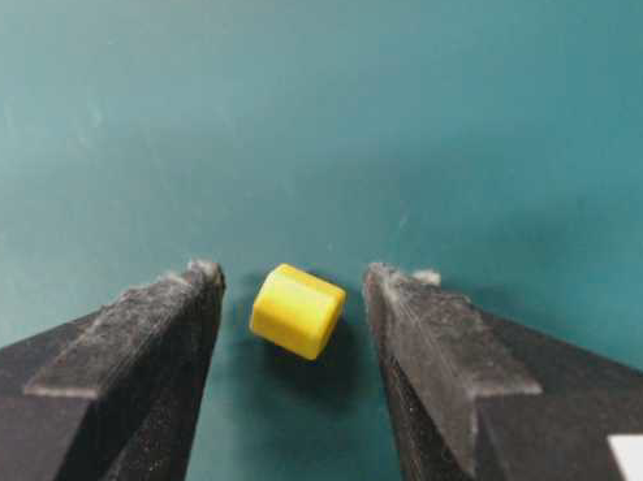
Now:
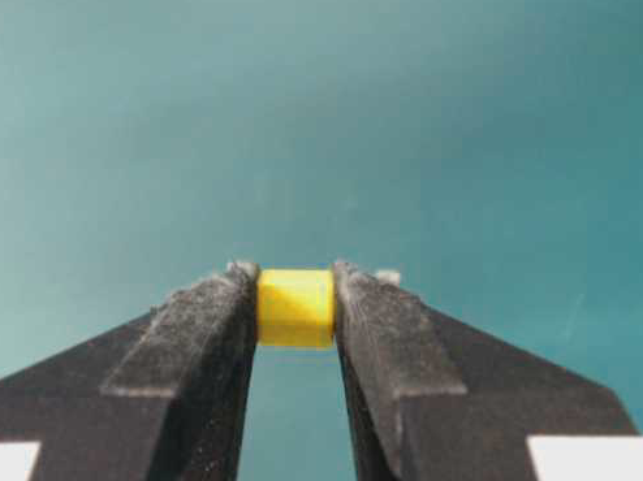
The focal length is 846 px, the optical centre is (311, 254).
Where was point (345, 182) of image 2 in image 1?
[92, 109]
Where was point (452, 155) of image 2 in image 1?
[234, 61]
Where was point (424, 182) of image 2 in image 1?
[198, 100]
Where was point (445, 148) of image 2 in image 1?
[225, 53]
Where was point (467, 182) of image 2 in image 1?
[255, 95]
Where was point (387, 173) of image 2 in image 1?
[148, 92]
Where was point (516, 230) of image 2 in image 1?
[321, 154]
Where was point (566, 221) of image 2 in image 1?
[388, 136]
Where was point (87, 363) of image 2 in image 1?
on the gripper
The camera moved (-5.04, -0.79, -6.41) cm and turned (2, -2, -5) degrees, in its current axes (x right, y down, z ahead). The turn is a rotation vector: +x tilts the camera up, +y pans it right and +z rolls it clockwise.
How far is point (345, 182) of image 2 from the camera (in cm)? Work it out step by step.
Match in image 1: (92, 109)
Lens distortion: small
Without the rotation = (92, 109) rotated by (-2, 2, 5) degrees = (136, 123)
Shift in x = 136 - 345 = -209 px
Pixels from centre = 136 - 311 = -175 px
Depth = (focal length * move right - pixels from centre * move ahead) / shift = (846 * (-5.04) - (-175) * (-6.41)) / (-209) = (-4263.84 - 1121.75) / (-209) = -5385.59 / (-209) = 25.8 cm
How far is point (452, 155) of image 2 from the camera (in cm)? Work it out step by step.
Match in image 1: (234, 61)
Lens distortion: small
Without the rotation = (234, 61) rotated by (-2, 2, 5) degrees = (280, 88)
Shift in x = 280 - 452 = -172 px
Pixels from centre = 280 - 311 = -31 px
Depth = (focal length * move right - pixels from centre * move ahead) / shift = (846 * (-5.04) - (-31) * (-6.41)) / (-172) = (-4263.84 - 198.71) / (-172) = -4462.55 / (-172) = 25.9 cm
